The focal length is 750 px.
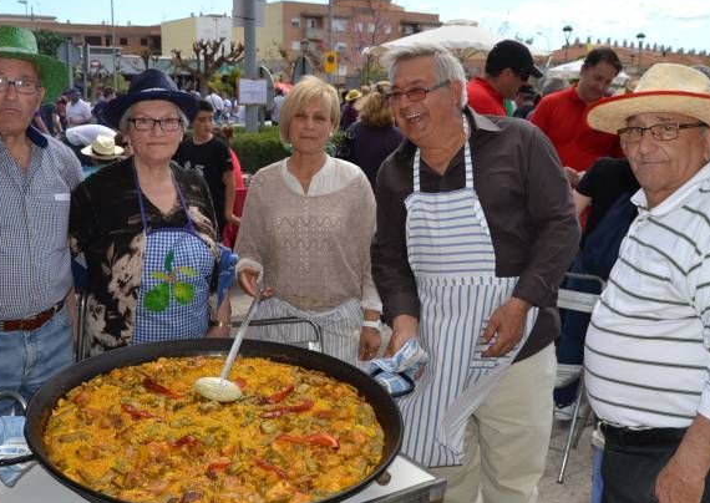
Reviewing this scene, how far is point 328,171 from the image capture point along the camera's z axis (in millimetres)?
3604

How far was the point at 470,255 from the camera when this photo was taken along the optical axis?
9.37 feet

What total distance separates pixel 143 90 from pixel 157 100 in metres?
0.06

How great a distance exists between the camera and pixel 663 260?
2.05 meters

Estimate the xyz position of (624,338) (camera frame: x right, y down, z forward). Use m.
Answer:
(0.77, 0.25, 2.14)

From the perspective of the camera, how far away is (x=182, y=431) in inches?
82.3

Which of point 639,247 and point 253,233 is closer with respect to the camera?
point 639,247

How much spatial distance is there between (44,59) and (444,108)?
1607 mm

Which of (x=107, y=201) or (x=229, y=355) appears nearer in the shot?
(x=229, y=355)

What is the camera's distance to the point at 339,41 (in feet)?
235

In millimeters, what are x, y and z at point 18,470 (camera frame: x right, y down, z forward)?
(-905, 587, 1972)

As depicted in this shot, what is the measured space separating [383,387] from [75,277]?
4.88 ft

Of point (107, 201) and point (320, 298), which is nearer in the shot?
point (107, 201)

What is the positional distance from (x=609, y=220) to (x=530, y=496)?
6.02 ft

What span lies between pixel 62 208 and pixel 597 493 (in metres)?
2.65

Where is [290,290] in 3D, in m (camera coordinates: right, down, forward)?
(-0.30, 0.19, 3.52)

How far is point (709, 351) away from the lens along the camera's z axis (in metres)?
2.00

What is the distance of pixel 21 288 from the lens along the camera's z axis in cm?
281

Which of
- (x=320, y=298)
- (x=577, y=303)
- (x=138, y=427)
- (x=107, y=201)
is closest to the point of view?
(x=138, y=427)

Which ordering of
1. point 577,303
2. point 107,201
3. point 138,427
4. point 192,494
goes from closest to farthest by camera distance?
point 192,494 → point 138,427 → point 107,201 → point 577,303

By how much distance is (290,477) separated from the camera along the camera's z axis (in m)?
1.93

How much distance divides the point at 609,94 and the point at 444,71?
4817 mm

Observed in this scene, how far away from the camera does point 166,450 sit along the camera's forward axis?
2006 millimetres
